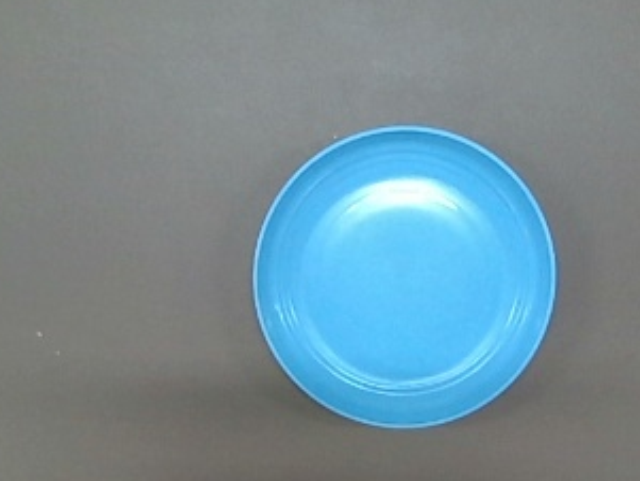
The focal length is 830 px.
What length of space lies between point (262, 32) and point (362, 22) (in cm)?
6.5

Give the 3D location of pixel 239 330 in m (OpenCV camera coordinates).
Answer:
(-0.055, 0.063, 0.566)

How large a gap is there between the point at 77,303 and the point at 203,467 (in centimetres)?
14.3

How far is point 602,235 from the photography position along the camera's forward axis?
55.5 cm

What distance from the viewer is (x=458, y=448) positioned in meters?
0.565

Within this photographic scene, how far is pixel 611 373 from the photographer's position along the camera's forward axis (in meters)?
0.559

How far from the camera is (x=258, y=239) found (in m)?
0.534

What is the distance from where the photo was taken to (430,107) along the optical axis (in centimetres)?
55.5

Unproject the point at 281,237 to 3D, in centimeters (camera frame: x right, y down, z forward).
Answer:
(-2.5, -0.1, 54.6)

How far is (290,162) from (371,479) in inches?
8.90

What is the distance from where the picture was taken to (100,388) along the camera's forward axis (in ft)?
1.875

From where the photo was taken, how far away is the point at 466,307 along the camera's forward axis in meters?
0.554

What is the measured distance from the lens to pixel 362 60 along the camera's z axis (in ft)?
1.822

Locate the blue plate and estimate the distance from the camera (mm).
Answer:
(405,277), 555 mm

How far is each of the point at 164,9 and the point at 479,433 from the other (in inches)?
13.83
